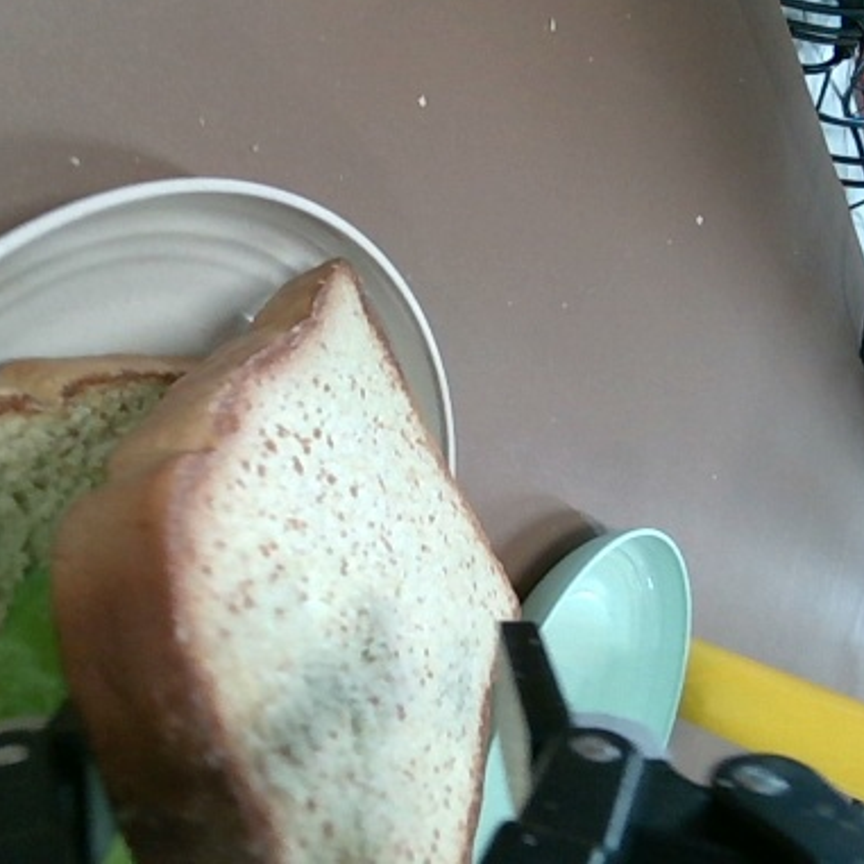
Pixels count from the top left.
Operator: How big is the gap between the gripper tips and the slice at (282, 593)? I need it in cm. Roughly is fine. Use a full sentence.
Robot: The gap between the jaw tips and the slice at (282, 593) is about 3 cm.
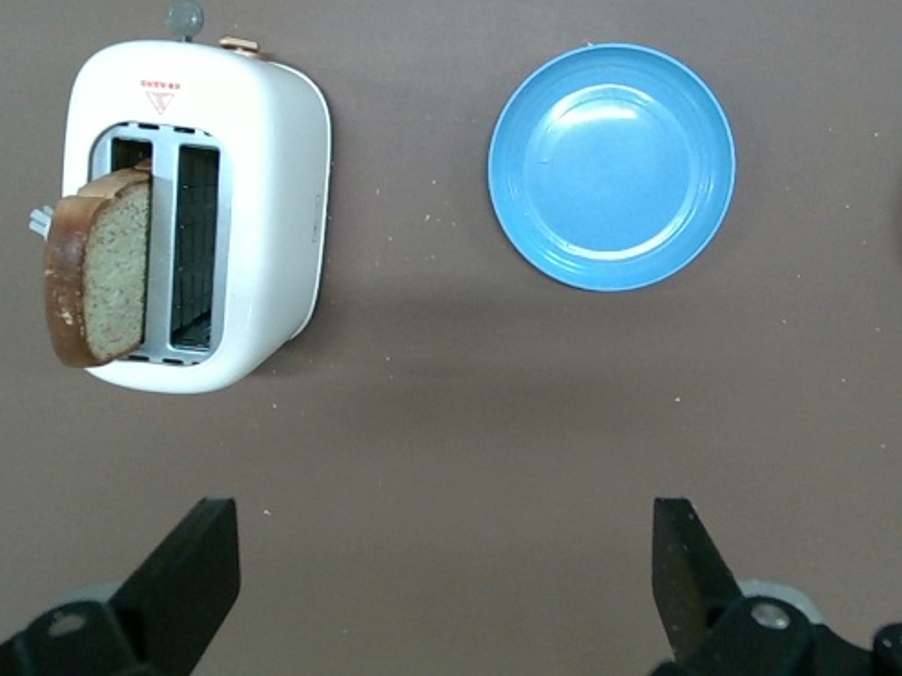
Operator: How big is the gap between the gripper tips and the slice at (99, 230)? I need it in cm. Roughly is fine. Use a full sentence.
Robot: The gap between the jaw tips and the slice at (99, 230) is about 30 cm.
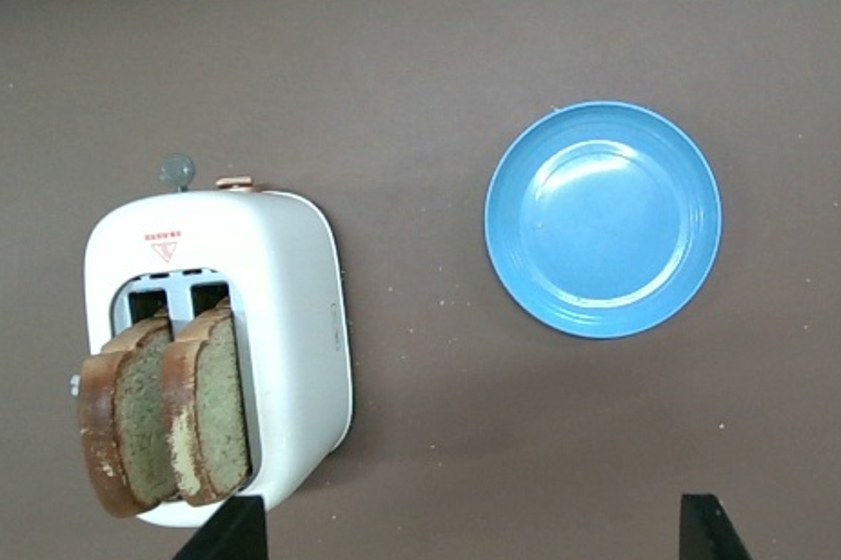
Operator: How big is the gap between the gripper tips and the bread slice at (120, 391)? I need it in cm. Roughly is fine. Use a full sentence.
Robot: The gap between the jaw tips and the bread slice at (120, 391) is about 32 cm.
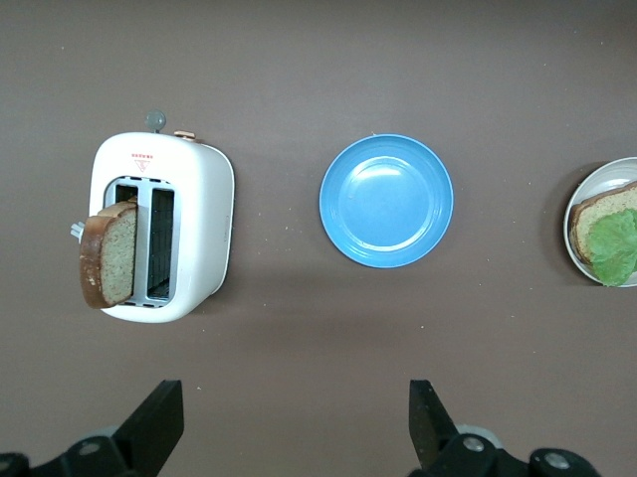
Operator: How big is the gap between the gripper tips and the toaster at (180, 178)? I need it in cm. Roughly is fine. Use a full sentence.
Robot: The gap between the jaw tips and the toaster is about 33 cm.
